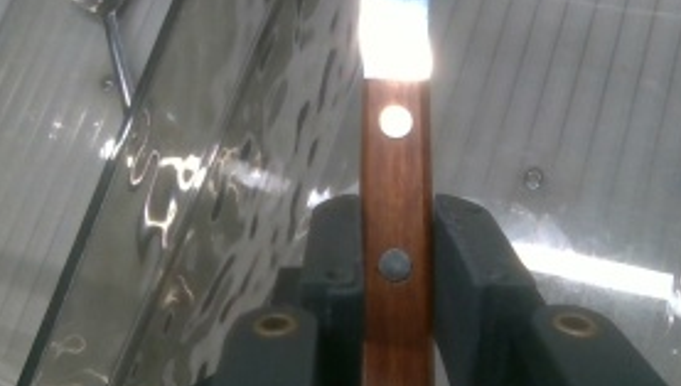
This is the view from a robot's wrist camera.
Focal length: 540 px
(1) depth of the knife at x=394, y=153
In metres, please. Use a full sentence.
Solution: Measured from the camera, the knife at x=394, y=153 is 0.085 m away.
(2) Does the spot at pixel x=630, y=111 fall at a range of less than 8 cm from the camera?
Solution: no
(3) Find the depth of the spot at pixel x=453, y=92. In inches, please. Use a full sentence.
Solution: The estimated depth of the spot at pixel x=453, y=92 from the camera is 8.1 in.
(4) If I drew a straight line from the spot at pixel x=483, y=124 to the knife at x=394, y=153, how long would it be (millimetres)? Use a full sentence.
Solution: From the spot at pixel x=483, y=124 to the knife at x=394, y=153 it is 124 mm.
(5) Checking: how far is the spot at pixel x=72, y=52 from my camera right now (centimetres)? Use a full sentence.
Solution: From the lens, the spot at pixel x=72, y=52 is about 24.5 cm away.
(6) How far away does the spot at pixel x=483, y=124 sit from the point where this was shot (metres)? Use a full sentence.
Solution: Measured from the camera, the spot at pixel x=483, y=124 is 0.199 m away.
